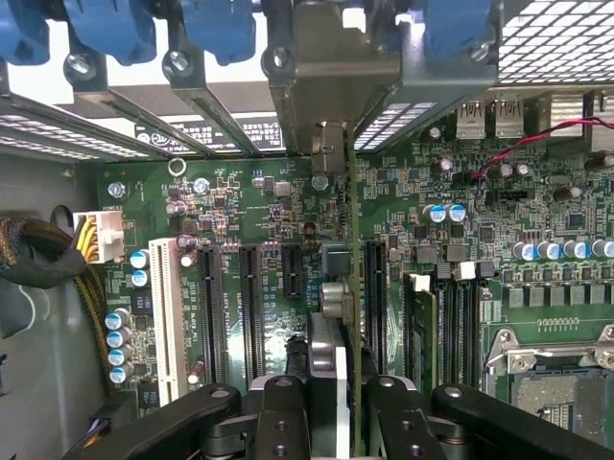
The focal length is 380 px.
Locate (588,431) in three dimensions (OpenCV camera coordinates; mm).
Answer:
(148, 104, 196)

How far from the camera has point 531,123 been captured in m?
0.169

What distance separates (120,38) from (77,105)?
0.035 metres

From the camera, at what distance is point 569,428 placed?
196 millimetres

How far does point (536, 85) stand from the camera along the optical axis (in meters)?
0.149

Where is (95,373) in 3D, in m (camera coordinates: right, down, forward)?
(-0.106, 0.070, 0.187)

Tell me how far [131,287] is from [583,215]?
0.759 ft

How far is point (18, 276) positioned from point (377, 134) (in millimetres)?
132

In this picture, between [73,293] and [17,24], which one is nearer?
[17,24]

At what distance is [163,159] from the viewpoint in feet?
0.602

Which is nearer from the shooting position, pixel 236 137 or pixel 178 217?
pixel 236 137

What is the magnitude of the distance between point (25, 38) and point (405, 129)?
0.104 metres

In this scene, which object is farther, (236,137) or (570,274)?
(570,274)

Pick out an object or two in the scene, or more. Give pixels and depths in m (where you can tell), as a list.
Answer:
- gpu (350, 241)
- blue latches (217, 29): 0.065 m
- CPU socket (556, 382): 0.194 m

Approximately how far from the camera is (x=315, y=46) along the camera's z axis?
0.245ft

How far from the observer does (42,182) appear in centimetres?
15.8

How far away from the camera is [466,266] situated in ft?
0.564

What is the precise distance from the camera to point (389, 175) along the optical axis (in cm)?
18.7
